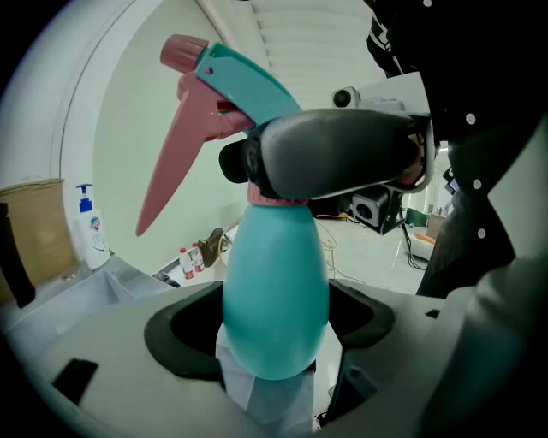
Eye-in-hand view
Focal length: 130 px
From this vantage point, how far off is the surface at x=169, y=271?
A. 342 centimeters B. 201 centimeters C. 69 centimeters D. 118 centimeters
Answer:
C
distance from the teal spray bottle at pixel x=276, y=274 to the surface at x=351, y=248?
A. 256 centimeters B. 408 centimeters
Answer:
A
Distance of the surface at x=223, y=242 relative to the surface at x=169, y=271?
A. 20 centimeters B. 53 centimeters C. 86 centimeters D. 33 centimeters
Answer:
B
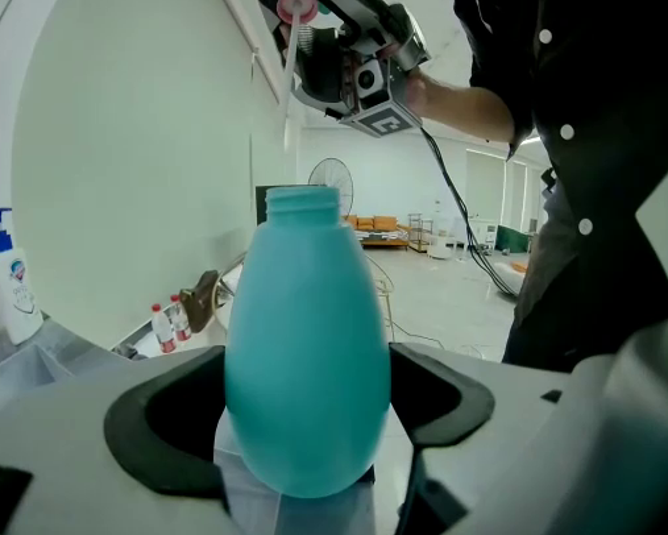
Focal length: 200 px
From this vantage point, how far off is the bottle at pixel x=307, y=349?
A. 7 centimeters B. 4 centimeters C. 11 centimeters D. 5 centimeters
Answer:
A
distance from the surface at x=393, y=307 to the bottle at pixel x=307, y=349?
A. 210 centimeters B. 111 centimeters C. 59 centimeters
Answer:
A
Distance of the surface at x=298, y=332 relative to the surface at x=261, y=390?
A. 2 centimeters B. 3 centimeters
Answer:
B
